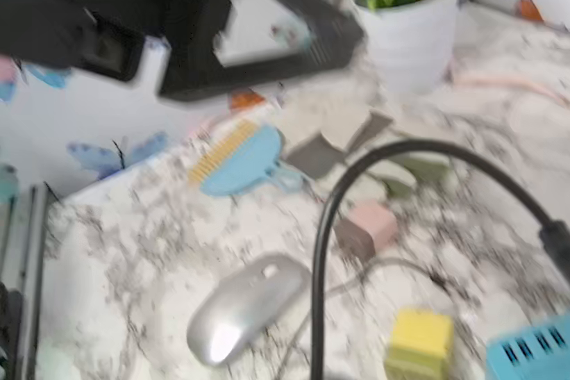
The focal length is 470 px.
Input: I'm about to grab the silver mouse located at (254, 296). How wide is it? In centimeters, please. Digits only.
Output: 5.5
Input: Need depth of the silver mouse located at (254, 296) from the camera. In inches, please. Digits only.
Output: 15.4
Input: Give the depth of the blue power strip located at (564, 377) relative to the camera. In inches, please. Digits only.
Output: 10.8
